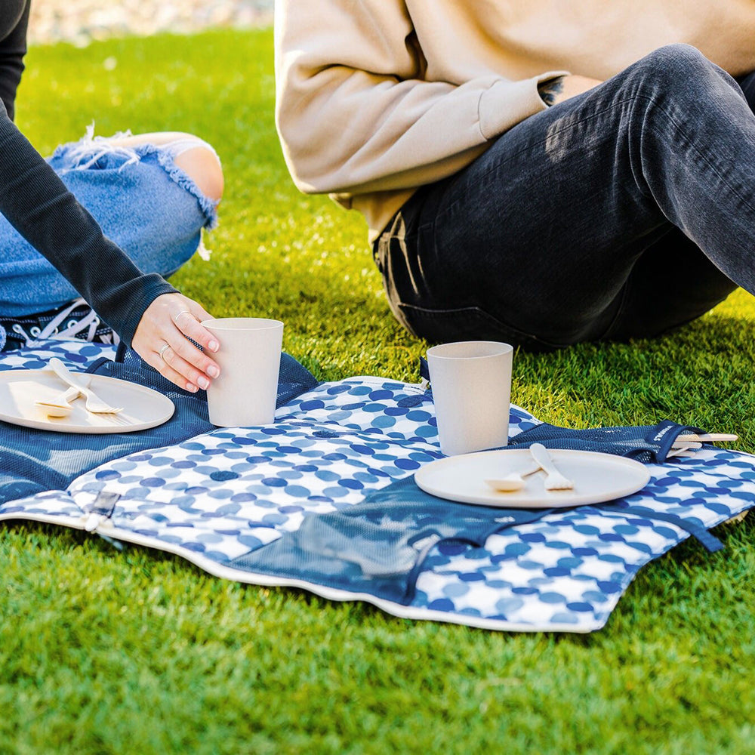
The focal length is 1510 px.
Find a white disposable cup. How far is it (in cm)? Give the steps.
Pixel: (471, 393)
Opposite edges: (471, 340), (471, 451)
Size in the image = 451 − 340 = 111 px
True size ≈ 11.5 cm
Depth = focal length × true size / size in the image = 1510 × 11.5 / 111 = 156.4 cm
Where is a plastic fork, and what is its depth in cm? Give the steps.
Pixel: (82, 389)
Opposite edges: (50, 360), (114, 414)
Size in the image = √((114 − 50)² + (414 − 360)²) = 84 px
True size ≈ 9.4 cm
Depth = focal length × true size / size in the image = 1510 × 9.4 / 84 = 169.0 cm
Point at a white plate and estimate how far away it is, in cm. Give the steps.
Pixel: (498, 464)
Opposite edges: (414, 478), (648, 478)
Size in the image = 648 − 414 = 234 px
True size ≈ 23.0 cm
Depth = focal length × true size / size in the image = 1510 × 23.0 / 234 = 148.4 cm
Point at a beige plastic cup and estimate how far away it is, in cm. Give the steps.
Pixel: (244, 371)
Opposite edges: (239, 426), (250, 317)
Size in the image = √((250 − 239)² + (426 − 317)²) = 110 px
True size ≈ 11.9 cm
Depth = focal length × true size / size in the image = 1510 × 11.9 / 110 = 163.4 cm
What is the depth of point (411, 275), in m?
1.964
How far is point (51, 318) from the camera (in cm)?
204.5
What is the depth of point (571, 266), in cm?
178.1
